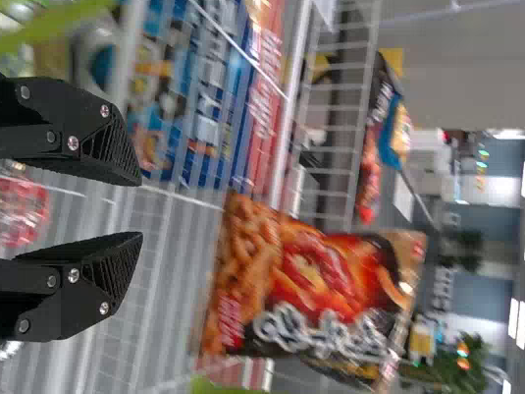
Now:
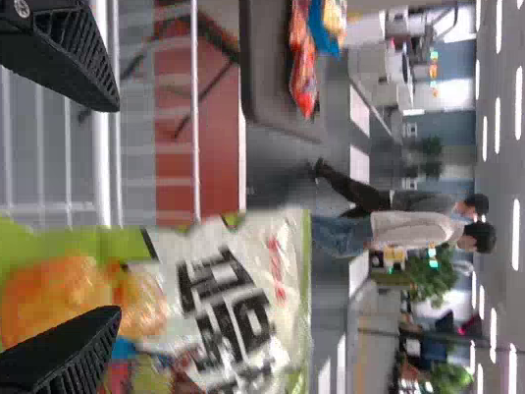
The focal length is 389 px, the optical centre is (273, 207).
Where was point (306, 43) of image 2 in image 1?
[374, 164]
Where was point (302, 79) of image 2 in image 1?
[368, 196]
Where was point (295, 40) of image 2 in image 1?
[366, 162]
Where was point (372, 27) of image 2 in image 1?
[430, 137]
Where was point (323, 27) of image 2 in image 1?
[390, 150]
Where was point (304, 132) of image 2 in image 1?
hidden
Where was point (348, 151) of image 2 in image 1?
hidden
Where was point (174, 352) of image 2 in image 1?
out of view
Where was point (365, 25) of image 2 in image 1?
[423, 135]
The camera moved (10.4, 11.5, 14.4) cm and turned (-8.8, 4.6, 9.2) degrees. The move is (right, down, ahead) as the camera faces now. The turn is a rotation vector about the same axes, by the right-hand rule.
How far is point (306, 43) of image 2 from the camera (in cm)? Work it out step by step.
Same point in image 1: (374, 164)
Lens distortion: small
Without the rotation = (374, 164) rotated by (8.8, -4.6, -9.2) degrees = (331, 90)
Parallax in y = 90 - 43 = 47 px
Pixels from centre = 90 - 207 = -117 px
Depth = (focal length * move down - pixels from centre * move ahead) / parallax = (389 * 11.5 - (-117) * 14.4) / 47 = (4473.5 - (-1684.8)) / 47 = 6158.3 / 47 = 131.0 cm
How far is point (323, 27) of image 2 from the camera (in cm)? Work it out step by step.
Same point in image 1: (390, 150)
Lens distortion: small
Without the rotation = (390, 150) rotated by (8.8, -4.6, -9.2) degrees = (345, 73)
Parallax in y = 73 - 27 = 46 px
Pixels from centre = 73 - 207 = -134 px
Depth = (focal length * move down - pixels from centre * move ahead) / parallax = (389 * 11.5 - (-134) * 14.4) / 46 = (4473.5 - (-1929.6)) / 46 = 6403.1 / 46 = 139.2 cm
